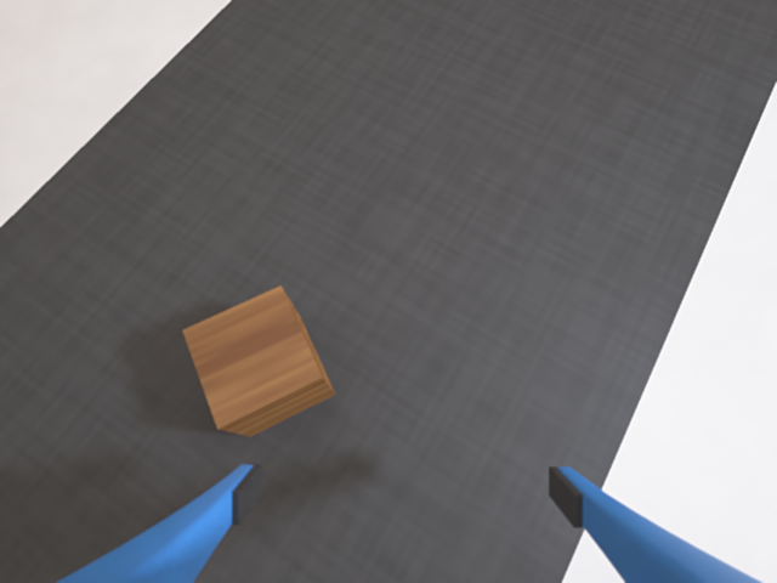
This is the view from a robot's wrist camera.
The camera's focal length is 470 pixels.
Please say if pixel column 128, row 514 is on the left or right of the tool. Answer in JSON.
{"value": "left"}
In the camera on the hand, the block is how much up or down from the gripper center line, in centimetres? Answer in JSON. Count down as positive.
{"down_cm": -3.1}
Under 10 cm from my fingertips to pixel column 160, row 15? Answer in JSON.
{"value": false}
